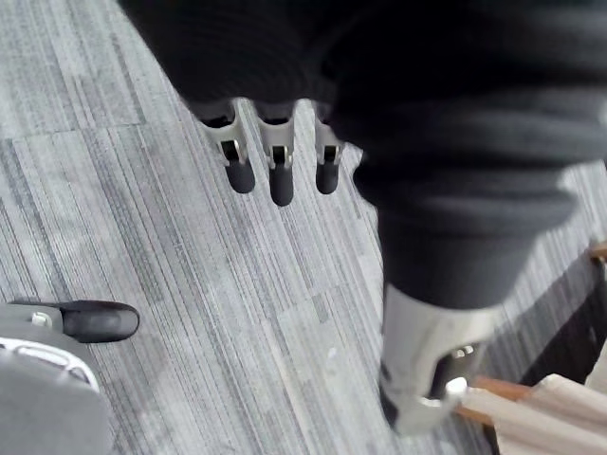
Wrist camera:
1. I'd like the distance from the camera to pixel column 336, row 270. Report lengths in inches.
Around 27.4 inches
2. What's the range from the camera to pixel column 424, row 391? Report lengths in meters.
Around 0.073 meters
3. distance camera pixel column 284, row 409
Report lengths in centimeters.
Around 59.3 centimeters
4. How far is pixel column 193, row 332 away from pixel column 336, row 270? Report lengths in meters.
Around 0.338 meters
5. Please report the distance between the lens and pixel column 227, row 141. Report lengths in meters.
Around 0.125 meters
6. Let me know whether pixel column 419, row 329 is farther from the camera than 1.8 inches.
Yes
